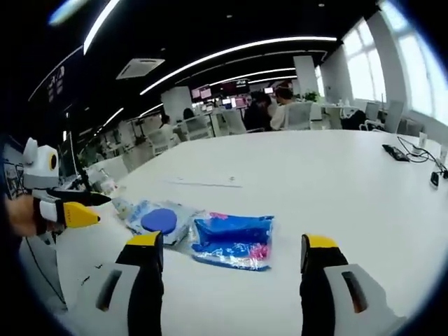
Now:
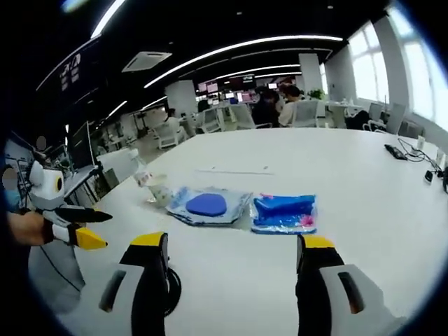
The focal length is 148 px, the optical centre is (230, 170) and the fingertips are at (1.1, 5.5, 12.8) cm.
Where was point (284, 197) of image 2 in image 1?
[241, 217]
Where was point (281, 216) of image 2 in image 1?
[228, 243]
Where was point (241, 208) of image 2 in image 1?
[183, 229]
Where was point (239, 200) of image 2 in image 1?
[188, 218]
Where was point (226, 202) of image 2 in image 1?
[177, 219]
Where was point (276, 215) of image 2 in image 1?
[223, 242]
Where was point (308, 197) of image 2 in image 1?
[265, 221]
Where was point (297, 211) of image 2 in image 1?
[250, 238]
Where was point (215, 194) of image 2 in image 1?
[169, 210]
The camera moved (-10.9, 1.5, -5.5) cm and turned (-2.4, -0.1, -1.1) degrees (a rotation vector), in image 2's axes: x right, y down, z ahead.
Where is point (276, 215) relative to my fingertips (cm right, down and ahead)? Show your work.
Match in image 1: (223, 242)
Lens distortion: too large to triangulate
Depth ~ 27.9 cm
Right of the camera ~ 9.4 cm
Down from the camera ~ 9.2 cm
Offset = (right, down, depth) - fingertips = (9.4, 9.2, 27.9) - (1.1, 5.5, 12.8) = (8.3, 3.7, 15.1) cm
If I closed now, would that point be between the fingertips? no
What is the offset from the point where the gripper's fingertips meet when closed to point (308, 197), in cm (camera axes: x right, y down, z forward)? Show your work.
Match in image 1: (265, 221)
Lens distortion: too large to triangulate
Depth ~ 25.8 cm
Right of the camera ~ 15.3 cm
Down from the camera ~ 5.2 cm
Offset = (right, down, depth) - fingertips = (15.3, 5.2, 25.8) - (1.1, 5.5, 12.8) = (14.2, -0.3, 13.0) cm
If I closed now, would that point be between the fingertips? no
